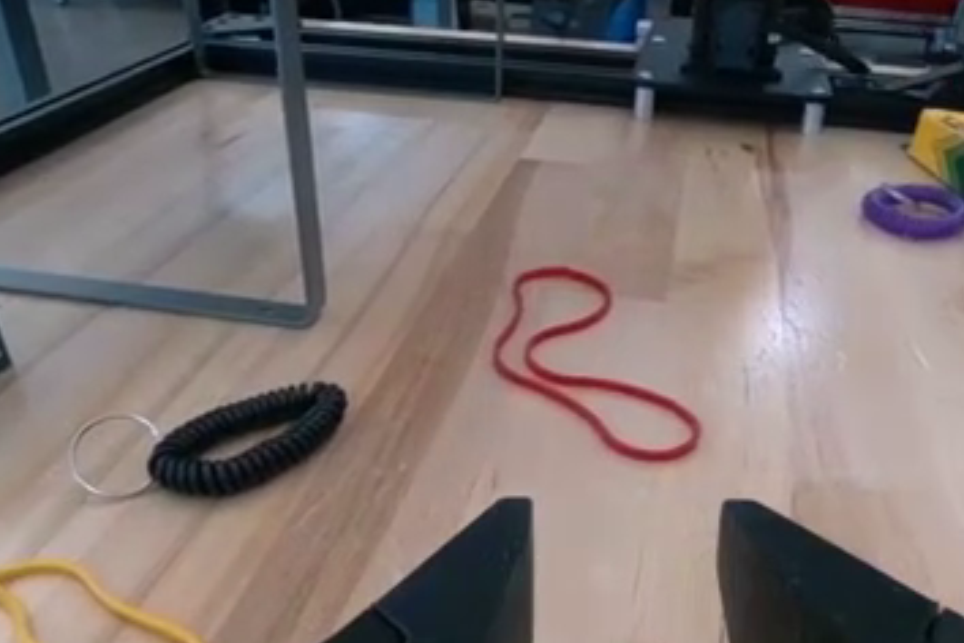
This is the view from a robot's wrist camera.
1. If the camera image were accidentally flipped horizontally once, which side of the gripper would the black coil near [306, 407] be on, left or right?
right
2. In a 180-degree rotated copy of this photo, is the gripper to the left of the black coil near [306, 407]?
yes
